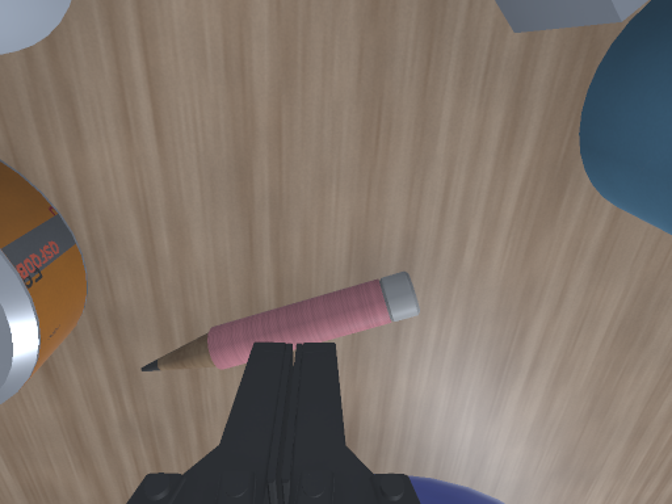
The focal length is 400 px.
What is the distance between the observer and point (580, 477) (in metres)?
0.200

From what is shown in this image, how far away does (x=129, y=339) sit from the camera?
0.152 m

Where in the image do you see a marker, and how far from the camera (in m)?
(298,323), 0.134 m

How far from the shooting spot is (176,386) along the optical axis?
0.536ft

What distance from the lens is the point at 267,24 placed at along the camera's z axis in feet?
0.353

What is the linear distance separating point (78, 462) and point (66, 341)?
70 mm

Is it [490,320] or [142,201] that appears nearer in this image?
[142,201]

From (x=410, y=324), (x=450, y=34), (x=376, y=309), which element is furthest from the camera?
(x=410, y=324)

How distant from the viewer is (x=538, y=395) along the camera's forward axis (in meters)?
0.174

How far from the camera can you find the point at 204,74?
11.3 cm

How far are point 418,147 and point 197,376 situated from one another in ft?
0.398

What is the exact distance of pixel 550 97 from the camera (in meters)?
0.119

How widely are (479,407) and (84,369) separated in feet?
0.539

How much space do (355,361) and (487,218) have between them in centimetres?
7.5

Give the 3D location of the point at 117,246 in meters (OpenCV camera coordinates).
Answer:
(-0.073, -0.002, 0.135)

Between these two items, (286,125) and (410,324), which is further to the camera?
(410,324)

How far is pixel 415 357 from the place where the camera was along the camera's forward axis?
16.1 cm

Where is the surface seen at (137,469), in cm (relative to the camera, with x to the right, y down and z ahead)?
(-9.2, 10.0, 18.5)
